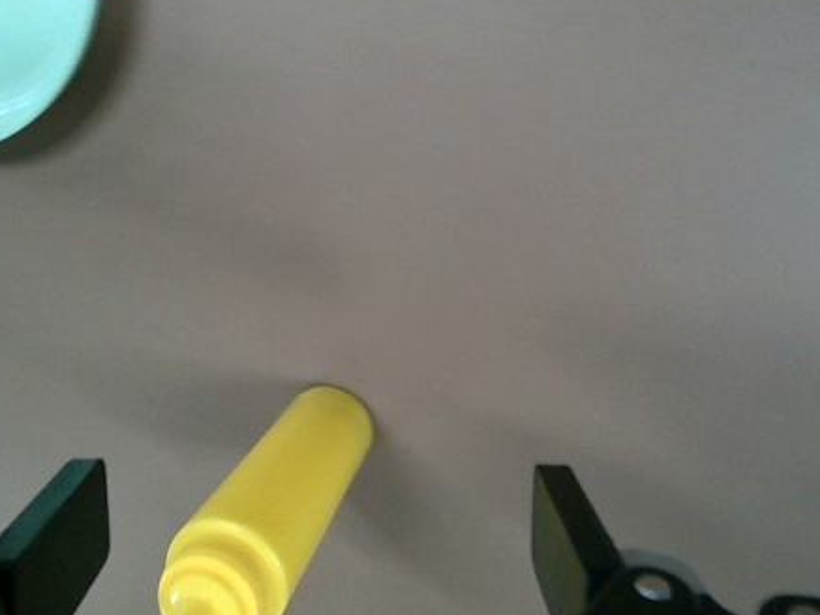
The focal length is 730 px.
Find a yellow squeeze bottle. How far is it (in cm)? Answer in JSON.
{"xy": [239, 559], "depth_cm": 24.9}
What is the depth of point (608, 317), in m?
0.345
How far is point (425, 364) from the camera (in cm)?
37.1
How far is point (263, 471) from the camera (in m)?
0.296
